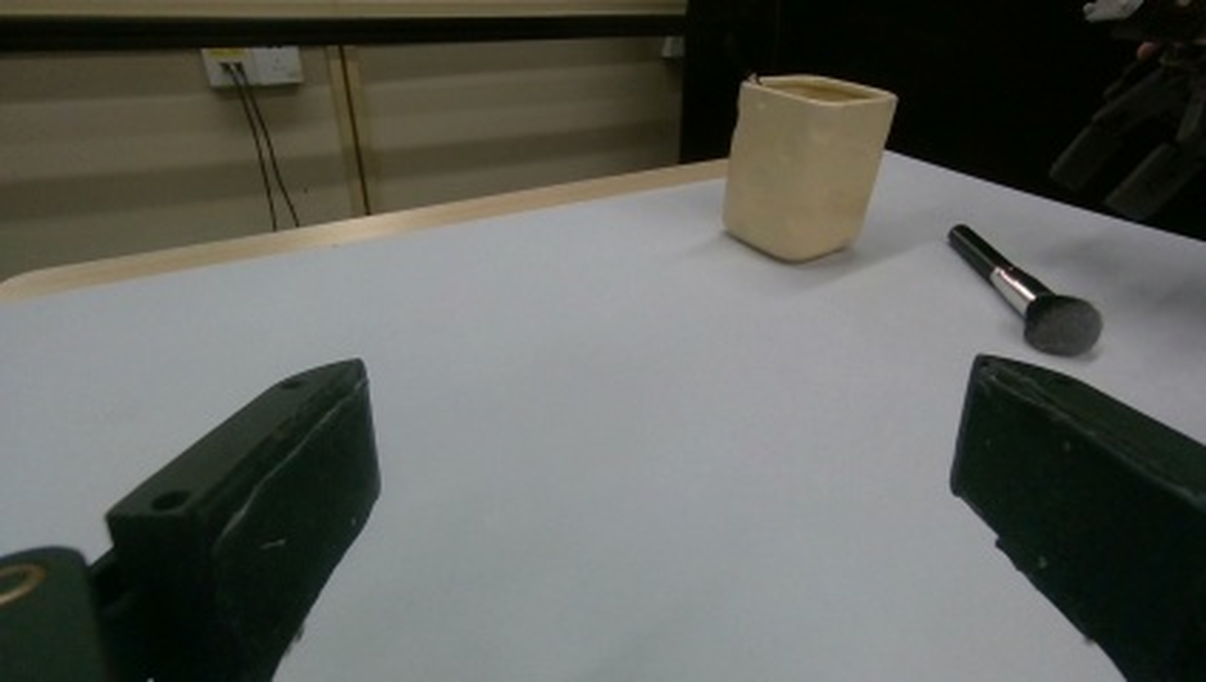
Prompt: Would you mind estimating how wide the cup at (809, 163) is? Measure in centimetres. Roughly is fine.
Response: Approximately 10 cm

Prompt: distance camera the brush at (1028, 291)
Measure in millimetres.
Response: Approximately 375 mm

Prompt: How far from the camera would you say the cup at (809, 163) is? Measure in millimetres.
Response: Approximately 386 mm

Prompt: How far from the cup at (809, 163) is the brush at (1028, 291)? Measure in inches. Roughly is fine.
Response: Approximately 6 in

